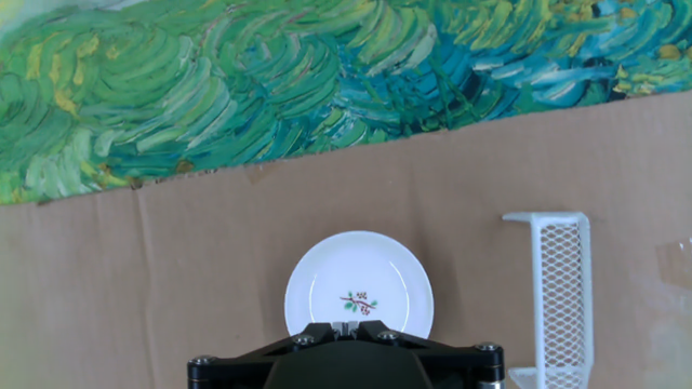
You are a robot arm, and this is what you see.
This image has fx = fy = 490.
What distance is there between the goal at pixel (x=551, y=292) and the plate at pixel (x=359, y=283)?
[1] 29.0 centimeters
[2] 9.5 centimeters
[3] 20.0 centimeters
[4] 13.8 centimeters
4

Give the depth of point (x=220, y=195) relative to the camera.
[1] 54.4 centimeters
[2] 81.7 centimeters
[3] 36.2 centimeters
3

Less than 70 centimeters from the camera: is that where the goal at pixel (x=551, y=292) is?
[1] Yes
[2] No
1

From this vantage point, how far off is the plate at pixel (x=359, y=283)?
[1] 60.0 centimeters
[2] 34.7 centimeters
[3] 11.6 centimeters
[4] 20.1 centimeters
2

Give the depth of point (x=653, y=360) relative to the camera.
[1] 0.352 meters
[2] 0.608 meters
1

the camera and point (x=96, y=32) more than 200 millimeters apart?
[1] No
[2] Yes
2

